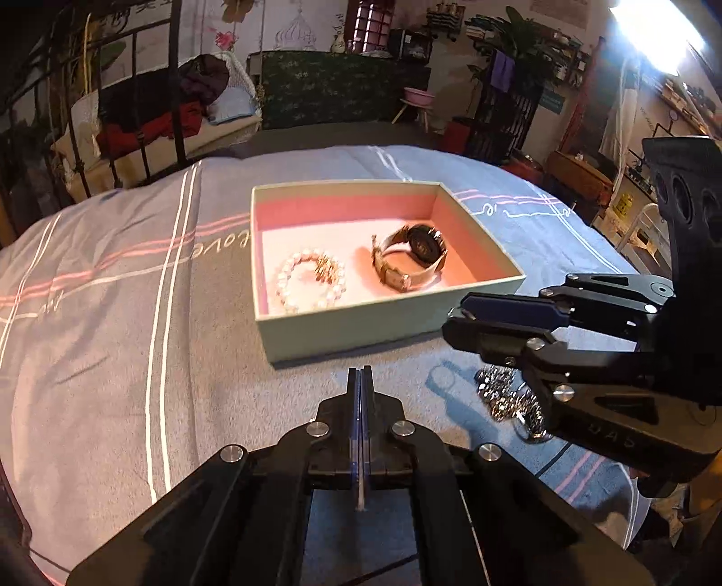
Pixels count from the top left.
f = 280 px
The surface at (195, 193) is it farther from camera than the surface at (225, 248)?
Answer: yes
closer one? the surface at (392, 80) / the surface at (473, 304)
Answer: surface at (473, 304)
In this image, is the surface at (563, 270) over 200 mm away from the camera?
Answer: yes
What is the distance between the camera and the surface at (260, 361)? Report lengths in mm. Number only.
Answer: 172
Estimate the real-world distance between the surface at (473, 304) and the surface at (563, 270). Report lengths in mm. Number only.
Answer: 284
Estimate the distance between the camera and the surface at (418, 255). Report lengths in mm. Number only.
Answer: 253
